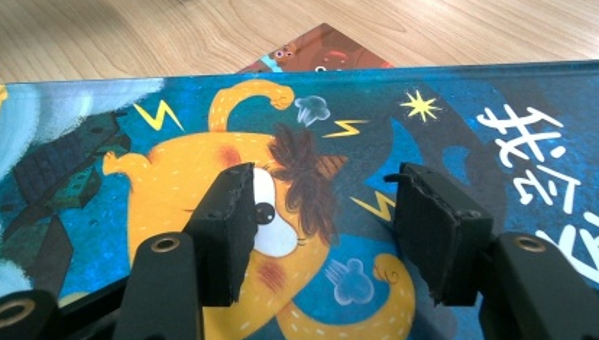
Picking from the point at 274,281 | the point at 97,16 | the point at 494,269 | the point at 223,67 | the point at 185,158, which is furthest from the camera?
the point at 97,16

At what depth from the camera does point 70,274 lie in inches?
3.96

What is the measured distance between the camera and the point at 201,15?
0.724ft

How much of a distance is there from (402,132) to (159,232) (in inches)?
3.93

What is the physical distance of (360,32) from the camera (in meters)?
0.210

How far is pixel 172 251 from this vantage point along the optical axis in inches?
2.43

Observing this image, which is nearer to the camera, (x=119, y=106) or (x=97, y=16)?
(x=119, y=106)

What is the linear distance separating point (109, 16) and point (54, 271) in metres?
0.193

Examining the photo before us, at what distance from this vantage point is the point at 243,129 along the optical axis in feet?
0.428

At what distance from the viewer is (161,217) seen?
11.0cm

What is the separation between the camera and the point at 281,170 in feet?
0.395

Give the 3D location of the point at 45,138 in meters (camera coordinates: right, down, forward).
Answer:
(-0.105, -0.013, 0.129)

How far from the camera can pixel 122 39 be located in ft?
0.680

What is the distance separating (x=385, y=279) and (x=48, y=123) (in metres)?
0.149

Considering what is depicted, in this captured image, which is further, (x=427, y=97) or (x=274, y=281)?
(x=427, y=97)

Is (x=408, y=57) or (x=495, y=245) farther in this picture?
(x=408, y=57)

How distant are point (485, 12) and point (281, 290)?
238mm

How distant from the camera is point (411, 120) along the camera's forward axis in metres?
0.132

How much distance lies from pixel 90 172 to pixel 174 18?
0.147 m

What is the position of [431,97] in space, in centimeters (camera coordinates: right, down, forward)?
(5.9, -3.2, 13.9)

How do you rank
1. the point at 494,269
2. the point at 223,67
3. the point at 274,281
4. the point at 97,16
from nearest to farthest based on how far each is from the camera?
the point at 494,269, the point at 274,281, the point at 223,67, the point at 97,16

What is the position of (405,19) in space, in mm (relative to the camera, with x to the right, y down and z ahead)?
(74, -105, 217)

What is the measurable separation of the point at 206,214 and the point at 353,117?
8.5 centimetres
